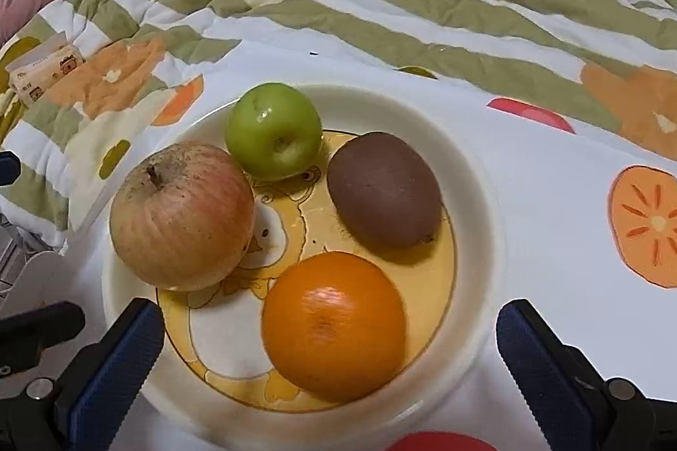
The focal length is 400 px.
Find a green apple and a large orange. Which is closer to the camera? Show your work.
Green apple: pixel (273, 131), depth ≈ 19.2 cm
Large orange: pixel (334, 312), depth ≈ 13.4 cm
Depths: 13.4 < 19.2
Answer: large orange
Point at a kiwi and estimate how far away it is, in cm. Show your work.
Pixel: (384, 193)
Opposite edges: (362, 135), (408, 247)
Size in pixels = √((408 − 362)² + (247 − 135)²) = 121 px
Actual size ≈ 5.7 cm
Distance from the camera = focal length × actual size / size in pixels = 400 × 5.7 / 121 = 18.8 cm
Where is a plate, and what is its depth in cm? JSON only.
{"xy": [212, 380], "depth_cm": 16.7}
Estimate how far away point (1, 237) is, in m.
0.951
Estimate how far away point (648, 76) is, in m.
0.438
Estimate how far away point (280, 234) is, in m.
0.206
